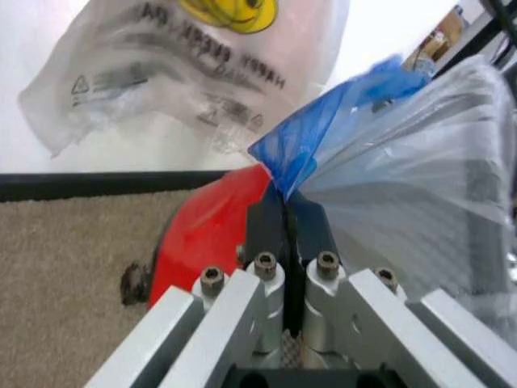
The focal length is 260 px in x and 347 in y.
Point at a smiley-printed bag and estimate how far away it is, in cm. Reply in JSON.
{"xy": [227, 66], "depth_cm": 35.3}
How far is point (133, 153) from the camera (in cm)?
45.4
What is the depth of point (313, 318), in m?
0.091
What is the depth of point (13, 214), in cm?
40.3
